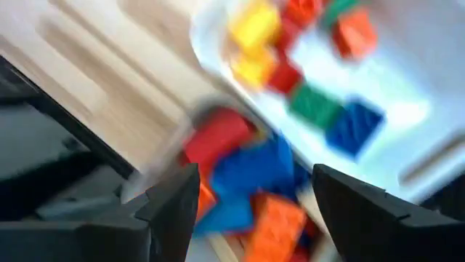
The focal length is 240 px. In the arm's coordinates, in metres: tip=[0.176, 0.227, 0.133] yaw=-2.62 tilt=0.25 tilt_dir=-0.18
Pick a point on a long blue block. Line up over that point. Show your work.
Long blue block: at (257, 167)
Where the gripper would land: (271, 135)
Error right in the image ≈ -0.009 m
Error up in the image ≈ -0.021 m
Image right, in the arm's axes = (cos(yaw), sin(yaw)) = (cos(-2.62), sin(-2.62)) = (-0.867, -0.498)
Image up, in the arm's axes = (-sin(yaw), cos(yaw)) = (0.498, -0.867)
Move = error right × image right + error up × image up = -0.009 × (-0.867, -0.498) + (-0.021) × (0.498, -0.867) = (-0.003, 0.023) m
Target = tip + move = (0.176, 0.227) + (-0.003, 0.023) = (0.173, 0.250) m
Distance to move = √((-0.003)² + 0.023²) = 0.023 m
Lined up already (within 0.02 m)? 0.023 ≥ 0.02, so no
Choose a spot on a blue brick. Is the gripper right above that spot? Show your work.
Blue brick: at (359, 120)
Where the gripper would land: (271, 135)
Error right in the image ≈ 0.078 m
Error up in the image ≈ 0.008 m
Image right, in the arm's axes = (cos(yaw), sin(yaw)) = (cos(-2.62), sin(-2.62)) = (-0.867, -0.498)
Image up, in the arm's axes = (-sin(yaw), cos(yaw)) = (0.498, -0.867)
Move = error right × image right + error up × image up = 0.078 × (-0.867, -0.498) + 0.008 × (0.498, -0.867) = (-0.064, -0.046) m
Target = tip + move = (0.176, 0.227) + (-0.064, -0.046) = (0.112, 0.181) m
Distance to move = √((-0.064)² + (-0.046)²) = 0.079 m
Lined up (within 0.02 m)? 0.079 ≥ 0.02, so no
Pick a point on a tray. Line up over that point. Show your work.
Tray: at (410, 161)
Where the gripper would land: (271, 135)
Error right in the image ≈ 0.112 m
Error up in the image ≈ -0.020 m
Image right, in the arm's axes = (cos(yaw), sin(yaw)) = (cos(-2.62), sin(-2.62)) = (-0.867, -0.498)
Image up, in the arm's axes = (-sin(yaw), cos(yaw)) = (0.498, -0.867)
Move = error right × image right + error up × image up = 0.112 × (-0.867, -0.498) + (-0.020) × (0.498, -0.867) = (-0.107, -0.038) m
Target = tip + move = (0.176, 0.227) + (-0.107, -0.038) = (0.069, 0.189) m
Distance to move = √((-0.107)² + (-0.038)²) = 0.114 m
Lined up already (within 0.02 m)? 0.114 ≥ 0.02, so no
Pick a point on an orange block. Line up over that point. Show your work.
Orange block: at (354, 33)
Where the gripper would land: (271, 135)
Error right in the image ≈ 0.065 m
Error up in the image ≈ 0.083 m
Image right, in the arm's axes = (cos(yaw), sin(yaw)) = (cos(-2.62), sin(-2.62)) = (-0.867, -0.498)
Image up, in the arm's axes = (-sin(yaw), cos(yaw)) = (0.498, -0.867)
Move = error right × image right + error up × image up = 0.065 × (-0.867, -0.498) + 0.083 × (0.498, -0.867) = (-0.015, -0.104) m
Target = tip + move = (0.176, 0.227) + (-0.015, -0.104) = (0.161, 0.123) m
Distance to move = √((-0.015)² + (-0.104)²) = 0.105 m
Lined up already (within 0.02 m)? 0.105 ≥ 0.02, so no
